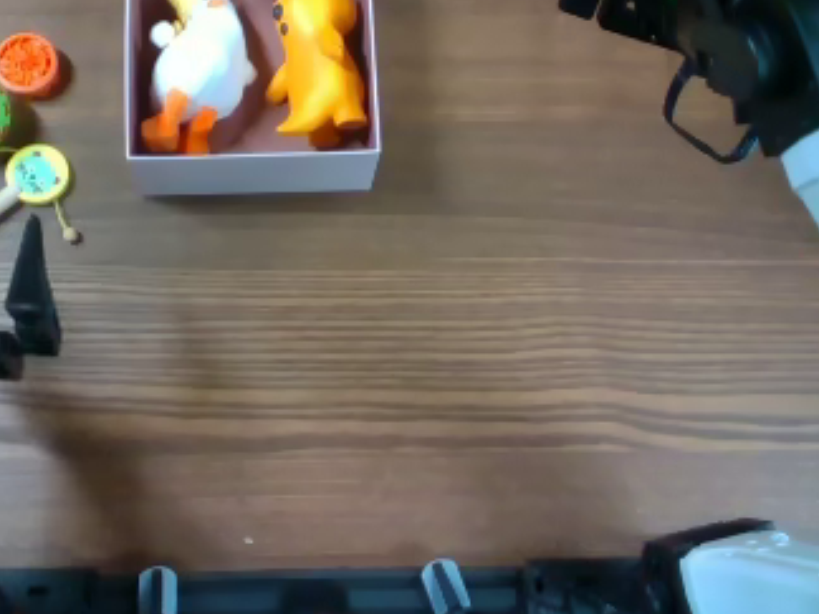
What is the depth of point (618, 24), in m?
0.622
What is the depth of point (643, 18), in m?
0.619
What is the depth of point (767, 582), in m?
0.585
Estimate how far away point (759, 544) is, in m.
0.653
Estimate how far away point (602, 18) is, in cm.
62.3
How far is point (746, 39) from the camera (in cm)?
44.7
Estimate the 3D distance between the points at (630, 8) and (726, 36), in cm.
16.1
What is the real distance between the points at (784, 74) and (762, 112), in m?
0.030
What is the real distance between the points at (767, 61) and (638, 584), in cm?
40.6
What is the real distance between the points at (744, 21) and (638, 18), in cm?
16.5
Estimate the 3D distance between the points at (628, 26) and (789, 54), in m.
0.182
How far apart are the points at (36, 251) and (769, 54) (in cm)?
46.3
